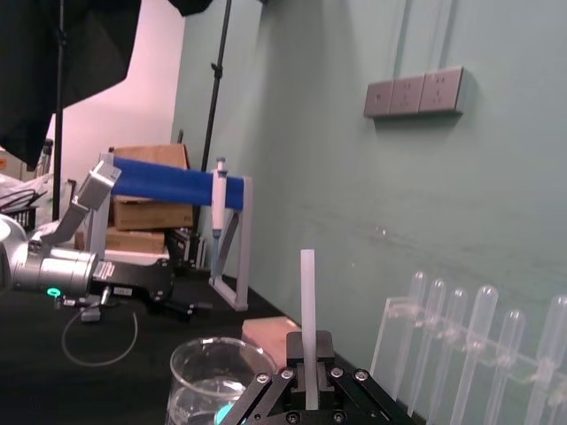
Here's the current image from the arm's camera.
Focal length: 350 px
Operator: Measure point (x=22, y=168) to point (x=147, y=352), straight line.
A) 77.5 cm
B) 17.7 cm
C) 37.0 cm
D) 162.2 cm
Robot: D) 162.2 cm
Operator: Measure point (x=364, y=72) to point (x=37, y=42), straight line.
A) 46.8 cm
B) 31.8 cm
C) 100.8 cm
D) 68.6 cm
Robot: C) 100.8 cm
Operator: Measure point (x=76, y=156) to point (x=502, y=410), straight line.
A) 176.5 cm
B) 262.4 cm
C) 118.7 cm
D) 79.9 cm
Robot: B) 262.4 cm
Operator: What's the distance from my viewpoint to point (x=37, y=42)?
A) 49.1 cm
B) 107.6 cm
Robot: B) 107.6 cm
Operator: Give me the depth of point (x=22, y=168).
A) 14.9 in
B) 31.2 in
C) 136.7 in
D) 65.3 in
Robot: D) 65.3 in
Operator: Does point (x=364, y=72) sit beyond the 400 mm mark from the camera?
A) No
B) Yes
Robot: B) Yes
